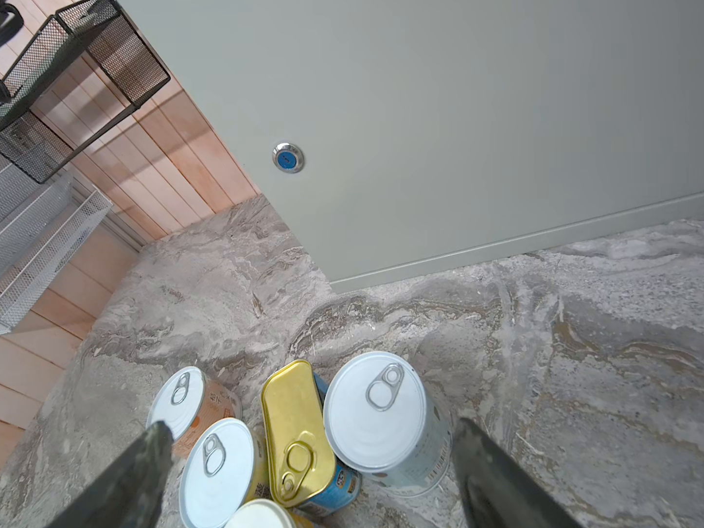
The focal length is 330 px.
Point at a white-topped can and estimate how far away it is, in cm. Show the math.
Pixel: (387, 430)
Edges: (341, 460), (429, 395)
Size in the image = √((429 - 341)² + (460 - 395)²) = 109 px
Actual size ≈ 6.9 cm
Distance = focal length × actual size / size in the image = 330 × 6.9 / 109 = 20.9 cm
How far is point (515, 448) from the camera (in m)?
0.217
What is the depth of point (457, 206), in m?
0.276
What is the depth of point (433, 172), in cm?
25.7
